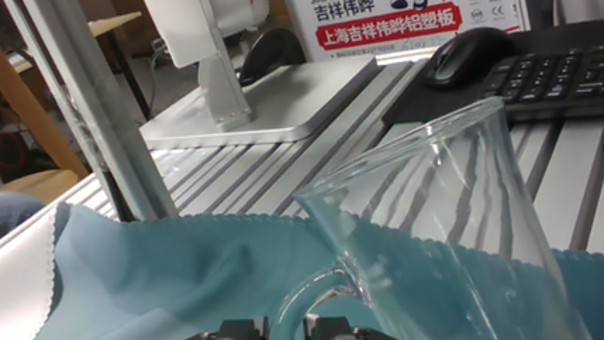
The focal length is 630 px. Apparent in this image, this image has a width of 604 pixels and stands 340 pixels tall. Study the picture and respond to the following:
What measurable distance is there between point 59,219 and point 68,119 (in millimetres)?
137

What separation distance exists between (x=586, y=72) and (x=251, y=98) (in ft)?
1.293

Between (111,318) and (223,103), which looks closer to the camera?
(111,318)

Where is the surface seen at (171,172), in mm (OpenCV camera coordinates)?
(-143, 3, 694)

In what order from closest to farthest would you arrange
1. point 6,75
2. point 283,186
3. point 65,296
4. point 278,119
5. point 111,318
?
point 111,318
point 65,296
point 283,186
point 278,119
point 6,75

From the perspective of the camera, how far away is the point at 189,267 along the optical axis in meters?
0.452

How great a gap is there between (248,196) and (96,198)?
0.219 meters

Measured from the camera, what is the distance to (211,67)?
2.373 feet

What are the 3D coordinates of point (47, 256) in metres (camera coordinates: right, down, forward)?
(-0.210, 0.071, 0.527)

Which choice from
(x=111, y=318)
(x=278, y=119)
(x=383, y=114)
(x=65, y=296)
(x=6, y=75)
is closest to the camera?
(x=111, y=318)

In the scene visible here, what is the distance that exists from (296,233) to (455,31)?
2172mm

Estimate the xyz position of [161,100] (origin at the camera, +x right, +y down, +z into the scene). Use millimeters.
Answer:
(-790, -387, 3547)

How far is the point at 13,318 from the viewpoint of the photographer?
1.663 ft

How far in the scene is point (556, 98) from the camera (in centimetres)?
51.1

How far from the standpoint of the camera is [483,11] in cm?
234.5

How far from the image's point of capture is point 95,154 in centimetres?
43.5

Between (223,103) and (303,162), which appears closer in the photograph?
(303,162)

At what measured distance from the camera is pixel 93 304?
49.2 centimetres

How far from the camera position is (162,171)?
707 millimetres

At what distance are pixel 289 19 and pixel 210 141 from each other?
2.221m

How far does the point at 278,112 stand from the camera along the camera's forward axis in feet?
2.340

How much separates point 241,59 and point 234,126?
0.201 m

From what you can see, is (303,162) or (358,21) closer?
(303,162)
